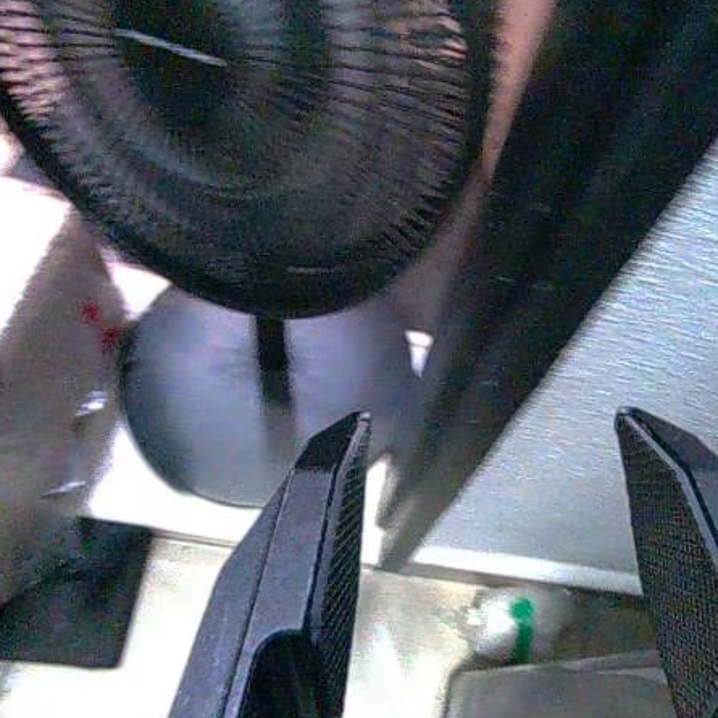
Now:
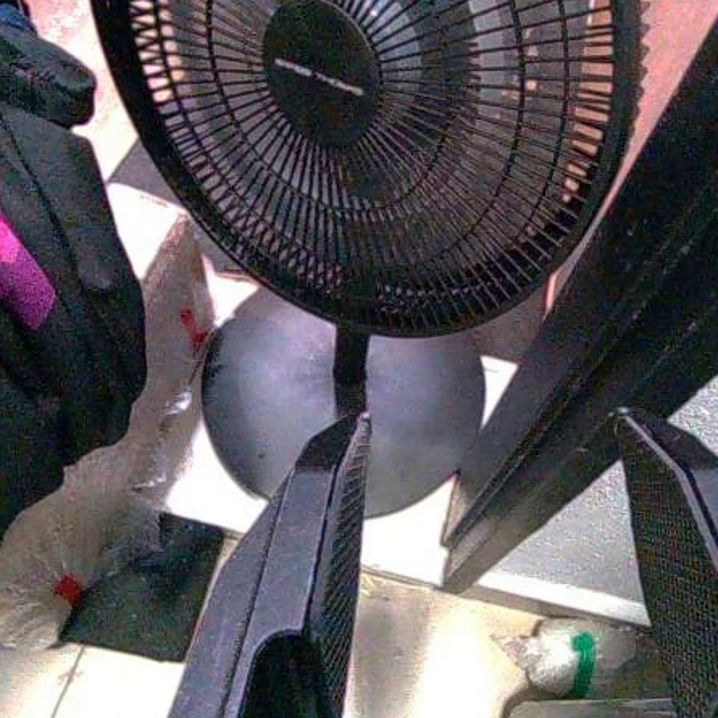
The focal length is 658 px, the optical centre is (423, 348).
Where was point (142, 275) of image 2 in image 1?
[32, 270]
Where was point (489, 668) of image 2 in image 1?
[434, 642]
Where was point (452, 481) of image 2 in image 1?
[385, 460]
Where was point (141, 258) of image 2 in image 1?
[28, 254]
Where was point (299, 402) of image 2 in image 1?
[222, 391]
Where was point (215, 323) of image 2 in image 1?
[127, 317]
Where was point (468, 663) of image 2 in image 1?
[412, 639]
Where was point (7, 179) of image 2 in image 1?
out of view
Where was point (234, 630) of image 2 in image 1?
on the gripper
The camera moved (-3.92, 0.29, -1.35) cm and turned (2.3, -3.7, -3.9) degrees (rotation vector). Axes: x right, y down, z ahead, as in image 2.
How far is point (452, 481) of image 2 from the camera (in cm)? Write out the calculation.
In image 1: (385, 460)
Lens distortion: small
With the camera's turn undone = (385, 460) rotated by (-2.3, 3.7, 3.9) degrees = (419, 486)
Disparity in x = 419 − 452 = -33 px
Pixels from centre = 419 − 423 = -4 px
Depth = (focal length × move right − pixels from centre × move ahead) ÷ disparity = (658 × (-3.92) − (-4) × (-1.35)) ÷ (-33) = (-2579.36 − 5.4) ÷ (-33) = -2584.76 ÷ (-33) = 78.3 cm
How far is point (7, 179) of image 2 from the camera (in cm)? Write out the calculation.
In image 1: out of view, so can't triangulate
Depth ≈ 25.4 cm
